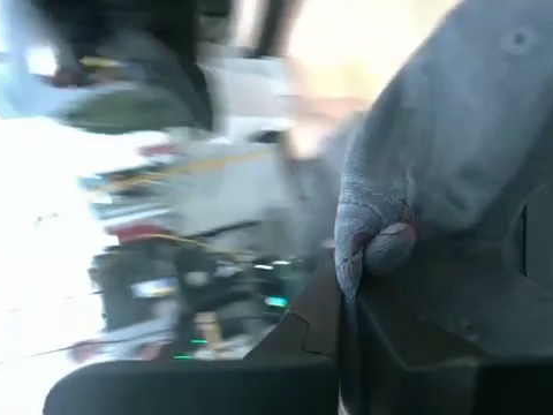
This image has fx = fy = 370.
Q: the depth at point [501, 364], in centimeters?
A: 3.2
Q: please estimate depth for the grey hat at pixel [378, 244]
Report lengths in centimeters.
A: 9.2
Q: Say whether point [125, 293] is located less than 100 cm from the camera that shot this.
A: no
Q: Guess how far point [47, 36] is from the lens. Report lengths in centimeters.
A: 27.5
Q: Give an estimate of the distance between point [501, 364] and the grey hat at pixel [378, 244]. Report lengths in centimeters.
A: 6.0
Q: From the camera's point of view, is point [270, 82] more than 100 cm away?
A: no
